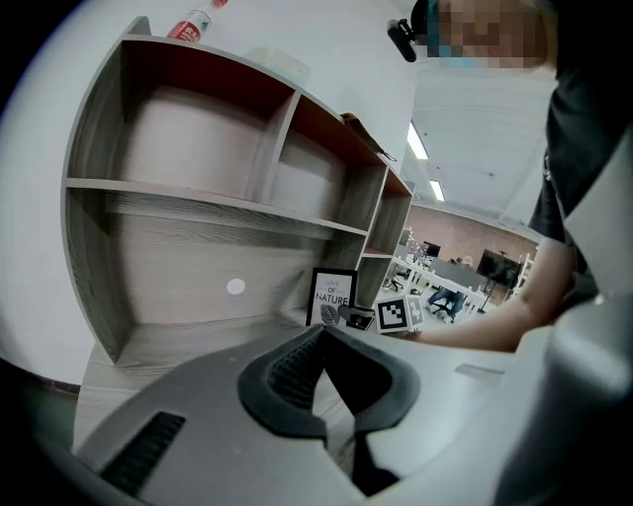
Looking at this photo, what's the depth of the divider at pixel (375, 256), in m?
0.509
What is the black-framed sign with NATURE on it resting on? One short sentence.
It's standing on the wooden surface at the bottom of the shelf unit.
Range to the spot at (261, 139), in m?
0.268
Estimate the distance between the camera and the spot at (209, 241). (in m)
0.297
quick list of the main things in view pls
shelf unit, framed print, black-and-white marker, gripper, person, office desks, monitors, ceiling lights
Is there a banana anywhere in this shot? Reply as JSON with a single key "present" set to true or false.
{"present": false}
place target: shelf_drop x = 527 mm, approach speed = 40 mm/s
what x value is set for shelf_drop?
527 mm
